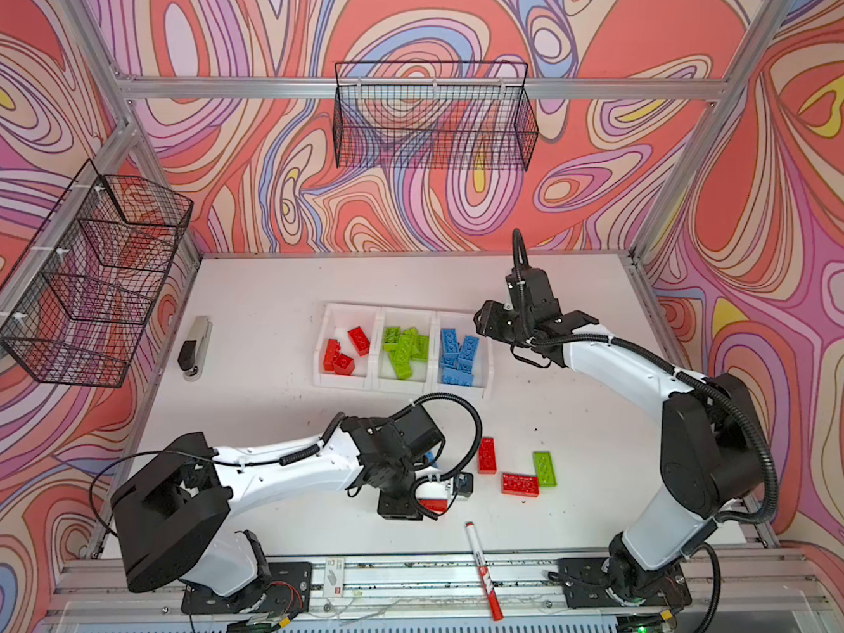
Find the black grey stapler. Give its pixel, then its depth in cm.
(191, 357), 99.0 cm
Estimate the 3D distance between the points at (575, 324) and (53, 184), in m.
0.857
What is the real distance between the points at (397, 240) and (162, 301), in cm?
60.6
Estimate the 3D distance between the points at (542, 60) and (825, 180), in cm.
51.9
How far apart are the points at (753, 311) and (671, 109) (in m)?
0.451
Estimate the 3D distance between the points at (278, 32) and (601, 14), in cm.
59.9
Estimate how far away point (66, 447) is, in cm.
78.7
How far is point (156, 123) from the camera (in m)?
0.992
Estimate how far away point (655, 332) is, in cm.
111.3
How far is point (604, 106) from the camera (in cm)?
99.5
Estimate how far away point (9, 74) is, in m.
0.684
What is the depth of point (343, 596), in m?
0.741
